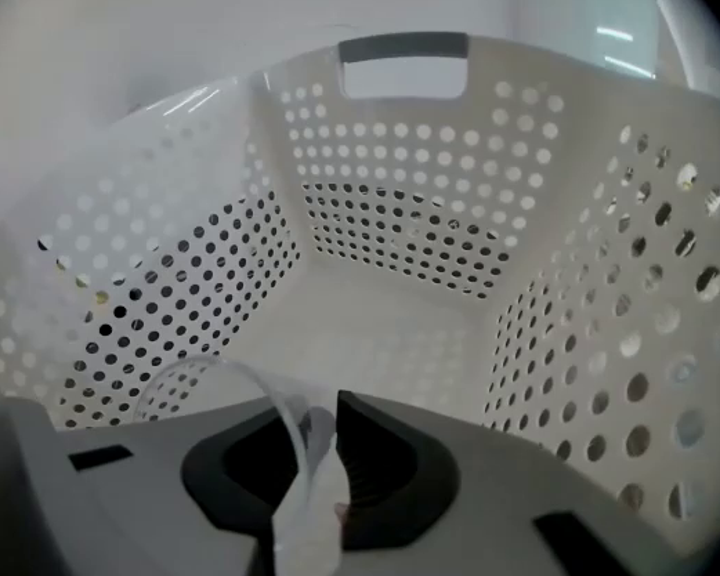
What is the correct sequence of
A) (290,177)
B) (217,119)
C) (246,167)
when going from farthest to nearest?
1. (290,177)
2. (246,167)
3. (217,119)

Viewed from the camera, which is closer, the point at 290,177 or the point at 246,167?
the point at 246,167

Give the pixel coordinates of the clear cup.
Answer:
[299, 528]

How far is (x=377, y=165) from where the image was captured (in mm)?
149

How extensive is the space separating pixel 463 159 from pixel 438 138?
0.069 feet

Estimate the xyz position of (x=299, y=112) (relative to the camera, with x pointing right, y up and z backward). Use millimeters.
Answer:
(-44, 140, -133)

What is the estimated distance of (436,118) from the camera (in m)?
0.11

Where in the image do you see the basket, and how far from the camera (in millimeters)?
[398,205], 169 millimeters

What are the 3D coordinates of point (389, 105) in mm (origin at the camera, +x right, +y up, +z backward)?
(23, 119, -113)

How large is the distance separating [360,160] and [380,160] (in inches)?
0.67

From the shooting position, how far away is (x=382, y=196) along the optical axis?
0.555 ft

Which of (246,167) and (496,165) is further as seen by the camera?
(246,167)

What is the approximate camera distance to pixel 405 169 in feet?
0.47

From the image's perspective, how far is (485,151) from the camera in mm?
112

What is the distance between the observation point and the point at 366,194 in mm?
172

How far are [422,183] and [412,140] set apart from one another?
32 mm

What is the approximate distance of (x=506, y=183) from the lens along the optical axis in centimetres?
12.0

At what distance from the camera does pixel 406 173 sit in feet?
0.48

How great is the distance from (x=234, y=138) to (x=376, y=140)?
0.374 ft
